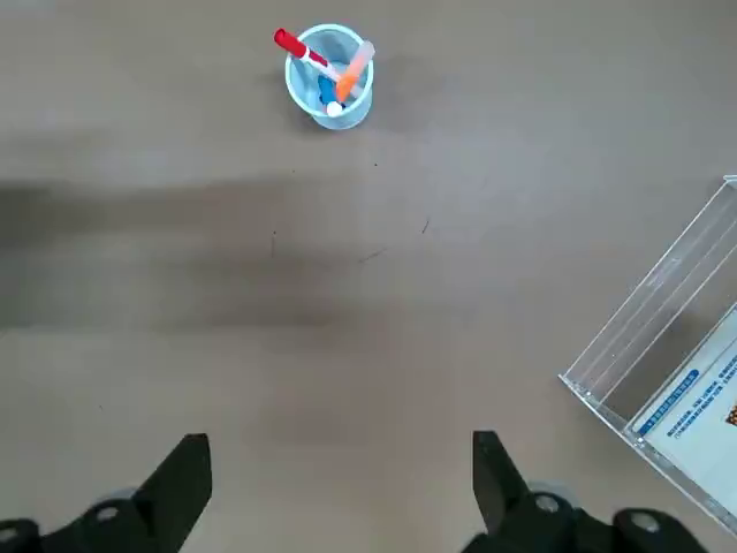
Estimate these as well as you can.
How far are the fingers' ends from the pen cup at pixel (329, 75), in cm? 41.6cm.
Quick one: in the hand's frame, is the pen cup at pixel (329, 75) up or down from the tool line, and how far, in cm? 23.2cm up.
